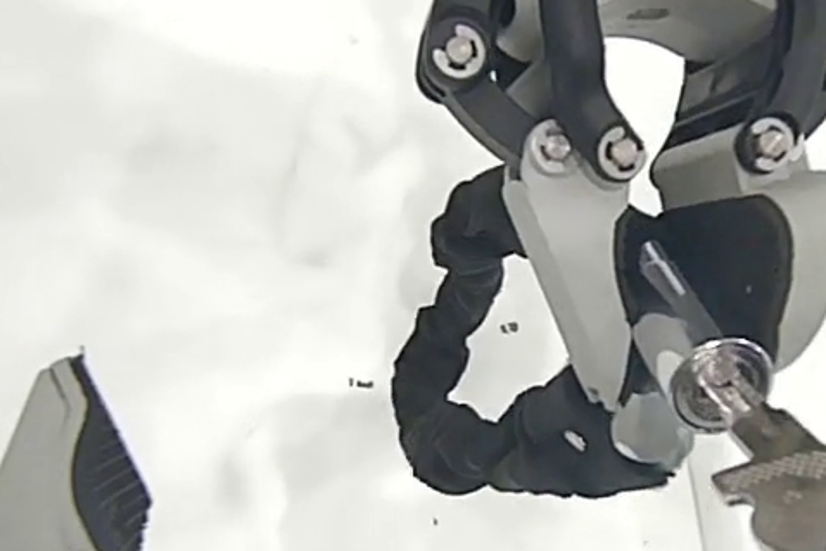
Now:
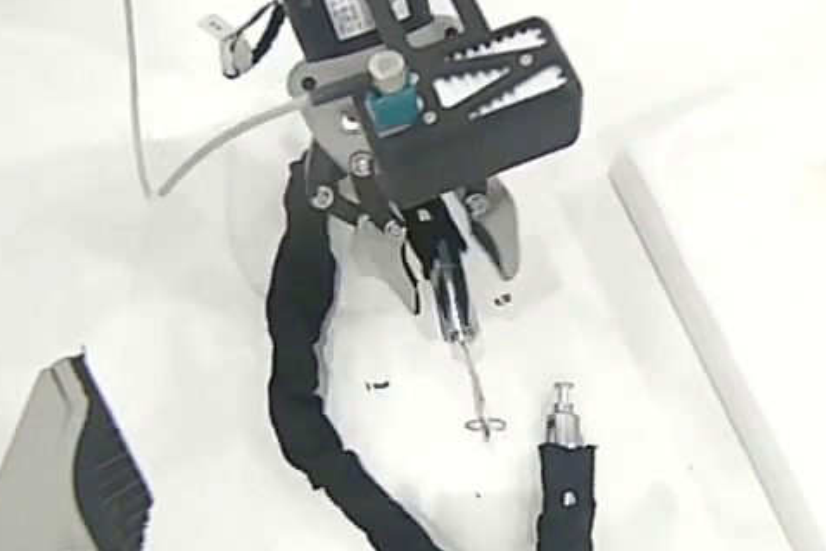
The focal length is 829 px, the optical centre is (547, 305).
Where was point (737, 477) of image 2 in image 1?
out of view
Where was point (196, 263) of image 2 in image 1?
[198, 200]
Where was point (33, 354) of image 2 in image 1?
out of view
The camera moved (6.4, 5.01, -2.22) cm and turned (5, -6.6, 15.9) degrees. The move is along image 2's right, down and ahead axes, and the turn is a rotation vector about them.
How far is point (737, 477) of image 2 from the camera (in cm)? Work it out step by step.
Match in image 1: out of view, so can't triangulate
Depth ~ 44.0 cm
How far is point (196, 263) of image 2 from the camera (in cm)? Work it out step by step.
Match in image 1: (198, 200)
Lens distortion: small
With the camera's turn undone = (198, 200) rotated by (-5, 6.6, -15.9) degrees = (301, 357)
Parallax in x = 301 - 196 = 105 px
Pixels from centre = 301 - 547 = -246 px
Depth = (focal length * move right - pixels from centre * move ahead) / parallax = (829 * 6.4 - (-246) * (-2.22)) / 105 = (5305.6 - 546.12) / 105 = 4759.48 / 105 = 45.3 cm
